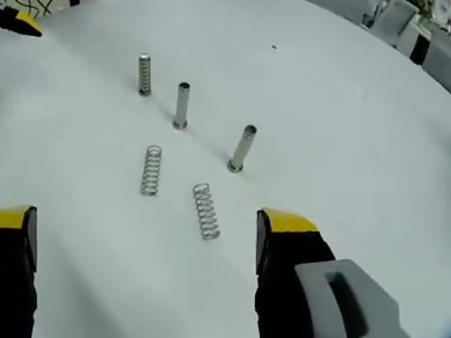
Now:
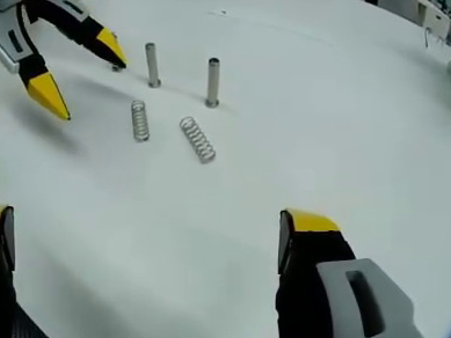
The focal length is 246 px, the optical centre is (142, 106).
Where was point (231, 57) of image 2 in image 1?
[266, 104]
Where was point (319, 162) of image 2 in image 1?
hidden
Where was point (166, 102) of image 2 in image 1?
[186, 152]
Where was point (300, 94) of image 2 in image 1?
[326, 174]
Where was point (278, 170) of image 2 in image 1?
hidden
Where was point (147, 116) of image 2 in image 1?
[161, 166]
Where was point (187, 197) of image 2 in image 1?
[175, 268]
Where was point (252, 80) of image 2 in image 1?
[282, 145]
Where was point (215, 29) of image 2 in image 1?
[259, 67]
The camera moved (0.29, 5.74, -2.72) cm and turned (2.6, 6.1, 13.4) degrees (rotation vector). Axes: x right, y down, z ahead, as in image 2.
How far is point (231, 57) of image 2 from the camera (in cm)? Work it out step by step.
Match in image 1: (266, 104)
Lens distortion: too large to triangulate
Depth by eye ≈ 35.3 cm
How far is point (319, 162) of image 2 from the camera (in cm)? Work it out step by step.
Match in image 1: hidden, so can't triangulate
Depth by eye ≈ 19.1 cm
